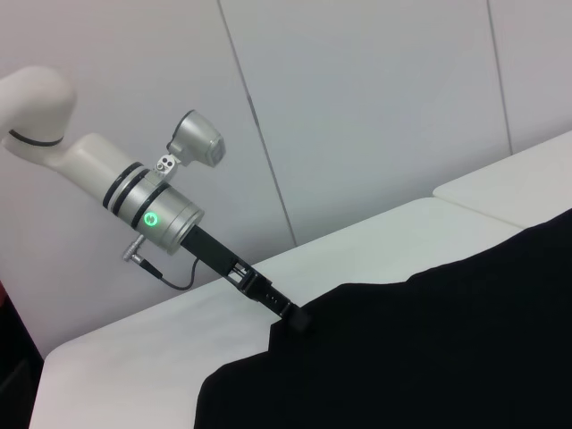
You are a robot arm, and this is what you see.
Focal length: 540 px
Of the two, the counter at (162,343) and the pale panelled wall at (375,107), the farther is the pale panelled wall.
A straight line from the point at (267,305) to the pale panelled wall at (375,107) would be 40 centimetres long.
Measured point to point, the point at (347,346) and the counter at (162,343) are 25 centimetres apart.
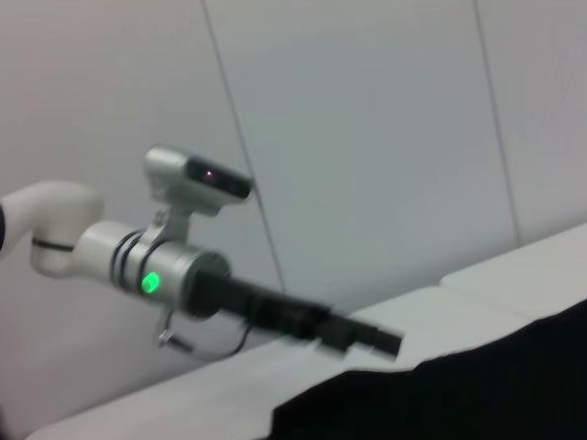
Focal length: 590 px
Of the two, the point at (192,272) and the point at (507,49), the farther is the point at (507,49).
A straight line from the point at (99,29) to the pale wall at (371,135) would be 38 centimetres long.
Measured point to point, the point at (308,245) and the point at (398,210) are 14 centimetres apart.
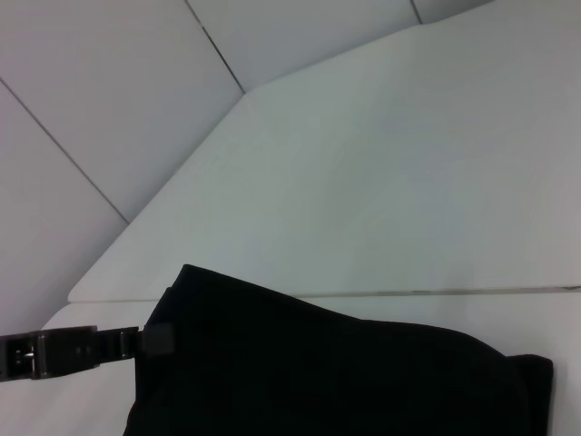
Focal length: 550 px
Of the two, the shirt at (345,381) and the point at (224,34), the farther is the point at (224,34).
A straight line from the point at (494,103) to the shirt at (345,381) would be 36 centimetres long.
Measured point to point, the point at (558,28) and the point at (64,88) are 68 centimetres apart.
